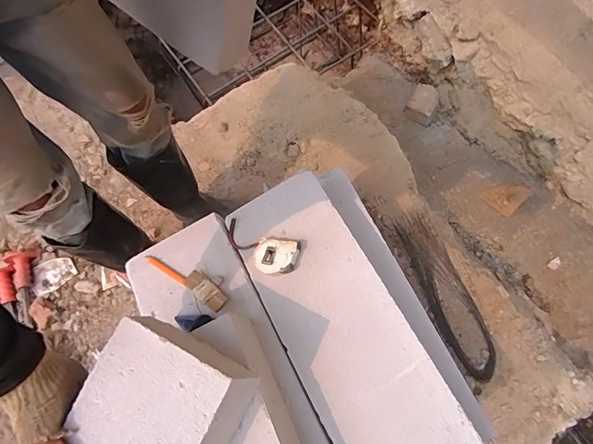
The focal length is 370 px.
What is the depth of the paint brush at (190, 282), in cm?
66.0
